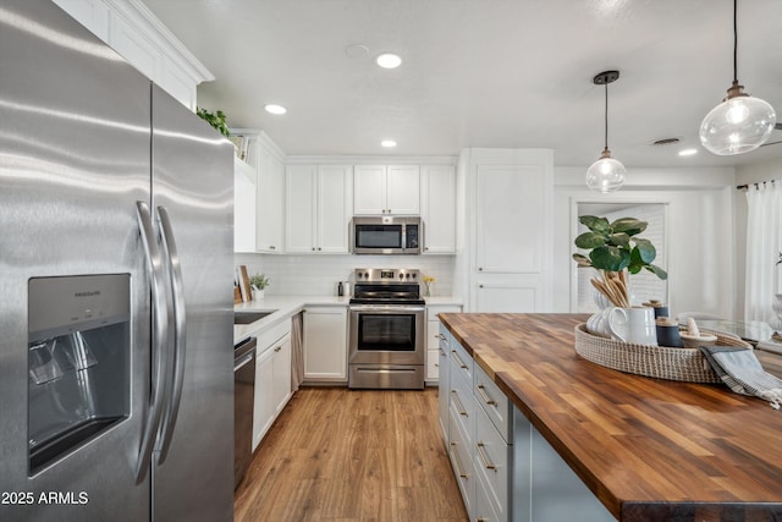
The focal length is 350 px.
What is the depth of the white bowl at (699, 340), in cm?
127.5
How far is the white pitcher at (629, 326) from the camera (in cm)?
121.9
